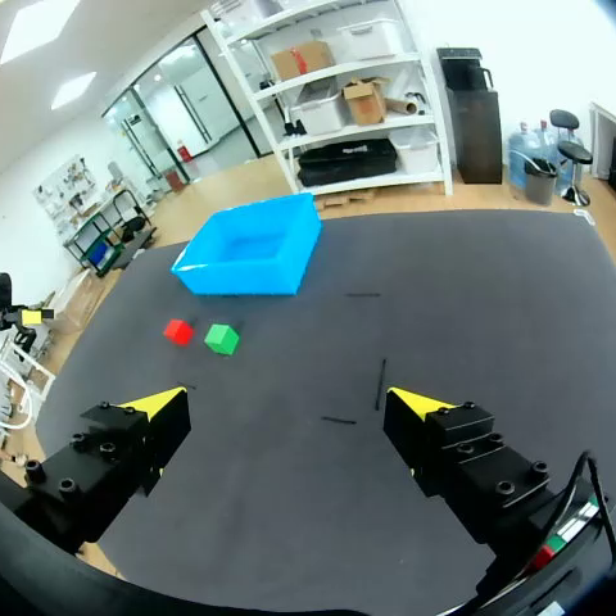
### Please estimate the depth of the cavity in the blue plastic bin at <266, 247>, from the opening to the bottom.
7 centimeters.

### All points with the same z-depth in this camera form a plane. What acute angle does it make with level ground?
44 deg.

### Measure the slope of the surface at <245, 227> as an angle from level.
85 deg.

